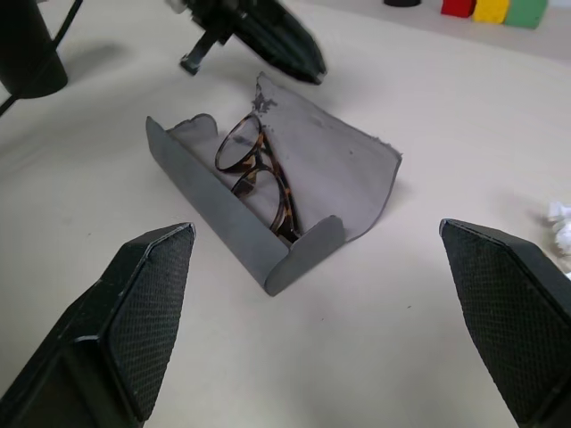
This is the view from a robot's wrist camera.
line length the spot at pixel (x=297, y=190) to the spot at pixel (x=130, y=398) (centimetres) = 19.3
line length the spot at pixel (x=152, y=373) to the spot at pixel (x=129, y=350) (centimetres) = 1.1
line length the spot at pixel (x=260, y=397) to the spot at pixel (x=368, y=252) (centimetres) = 9.8
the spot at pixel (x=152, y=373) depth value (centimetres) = 7.0
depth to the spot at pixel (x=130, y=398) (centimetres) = 6.2
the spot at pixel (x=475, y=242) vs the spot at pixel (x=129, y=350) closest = spot at pixel (x=129, y=350)
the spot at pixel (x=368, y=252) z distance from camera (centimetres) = 20.6
